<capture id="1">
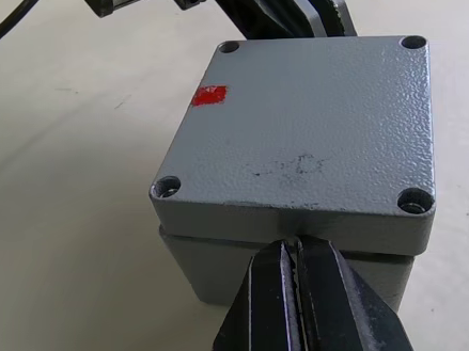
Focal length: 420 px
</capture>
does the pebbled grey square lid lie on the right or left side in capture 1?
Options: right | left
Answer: right
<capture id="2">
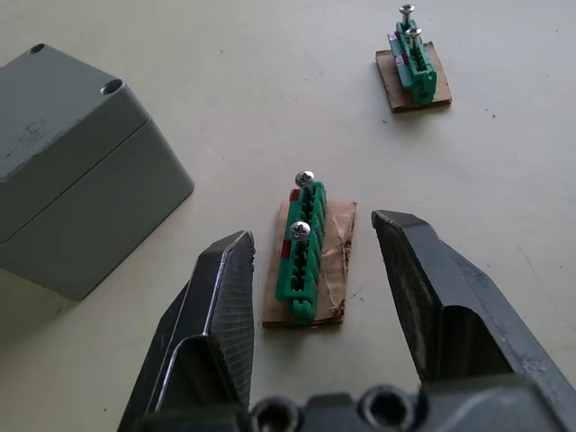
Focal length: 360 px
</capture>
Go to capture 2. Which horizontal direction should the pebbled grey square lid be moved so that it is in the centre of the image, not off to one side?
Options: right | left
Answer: right
